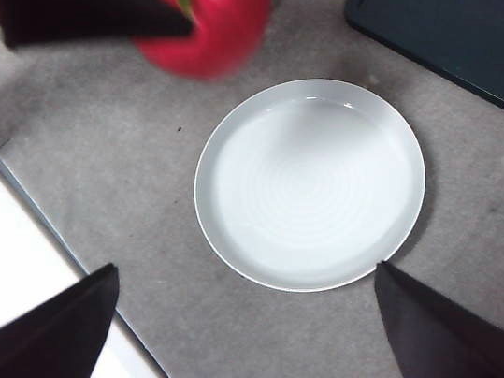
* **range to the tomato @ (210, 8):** 18.6 cm
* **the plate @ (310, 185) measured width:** 18.4 cm
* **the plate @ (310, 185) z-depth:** 35.2 cm
